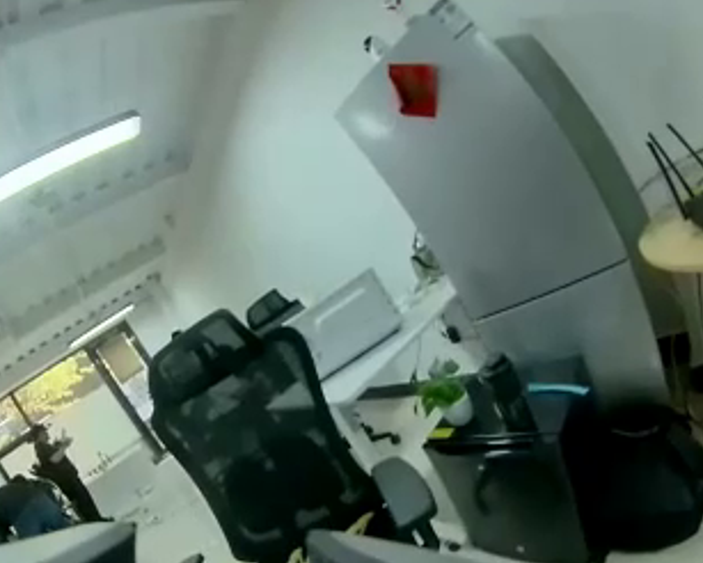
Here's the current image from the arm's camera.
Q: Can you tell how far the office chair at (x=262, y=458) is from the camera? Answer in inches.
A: 32.5 in
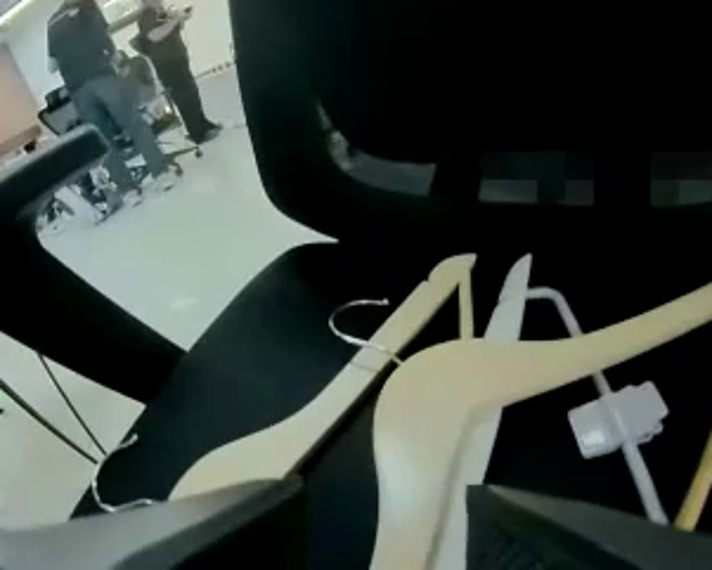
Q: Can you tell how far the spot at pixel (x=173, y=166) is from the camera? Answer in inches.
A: 108.3 in
